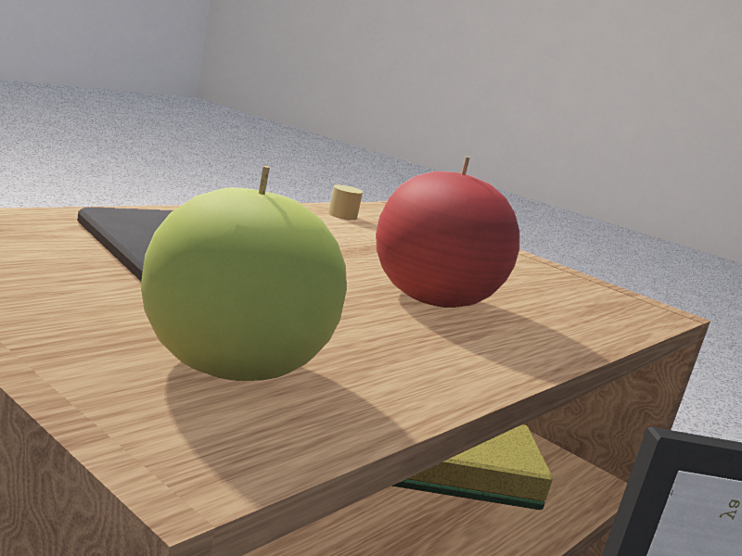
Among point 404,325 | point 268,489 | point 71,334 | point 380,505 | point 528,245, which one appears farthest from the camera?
point 528,245

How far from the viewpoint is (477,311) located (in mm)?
436

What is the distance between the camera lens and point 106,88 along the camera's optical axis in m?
4.38

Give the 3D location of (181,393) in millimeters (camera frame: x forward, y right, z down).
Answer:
(271, -67, 41)

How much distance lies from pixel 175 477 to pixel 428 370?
144 millimetres

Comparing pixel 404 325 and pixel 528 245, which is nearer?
pixel 404 325

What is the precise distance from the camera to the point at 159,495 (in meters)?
0.21

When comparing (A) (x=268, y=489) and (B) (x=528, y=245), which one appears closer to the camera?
(A) (x=268, y=489)

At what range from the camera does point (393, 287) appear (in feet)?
1.47

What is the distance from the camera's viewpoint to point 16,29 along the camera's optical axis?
383.4cm

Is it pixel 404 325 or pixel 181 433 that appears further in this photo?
pixel 404 325

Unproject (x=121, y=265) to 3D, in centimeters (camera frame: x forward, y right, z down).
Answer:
(38.4, -12.6, -0.6)

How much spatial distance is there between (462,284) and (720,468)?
0.19m

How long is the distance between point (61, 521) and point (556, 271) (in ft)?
1.39

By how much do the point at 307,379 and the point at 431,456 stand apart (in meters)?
0.06

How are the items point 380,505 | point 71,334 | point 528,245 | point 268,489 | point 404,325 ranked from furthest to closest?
point 528,245 → point 380,505 → point 404,325 → point 71,334 → point 268,489

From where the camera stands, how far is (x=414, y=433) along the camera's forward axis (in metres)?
0.28

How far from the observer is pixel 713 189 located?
331.8cm

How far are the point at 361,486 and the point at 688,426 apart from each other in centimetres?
133.2

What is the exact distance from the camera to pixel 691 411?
1.50m

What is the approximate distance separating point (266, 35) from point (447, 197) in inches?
175.58

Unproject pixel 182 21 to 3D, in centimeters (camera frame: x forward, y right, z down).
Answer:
(465.8, -115.1, -156.4)

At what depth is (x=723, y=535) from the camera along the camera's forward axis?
0.23m
